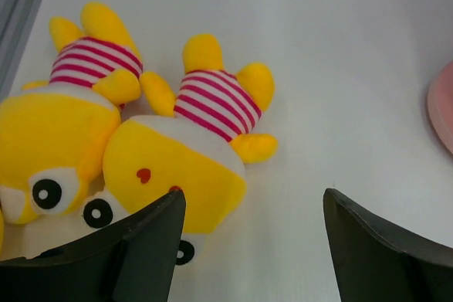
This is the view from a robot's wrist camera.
Input: Find the distance between the yellow toy at pixel [57, 127] and the camera. Answer in metres. No need to be exact. Reply in plain English.
Output: The yellow toy at pixel [57, 127] has a depth from the camera of 0.23 metres.
Input: how far left-right is the yellow toy at pixel [57, 127] relative to the hand
Answer in metres. No need to be exact. Reply in plain English.
Output: The left/right gap between the gripper fingers and the yellow toy at pixel [57, 127] measures 0.15 metres left.
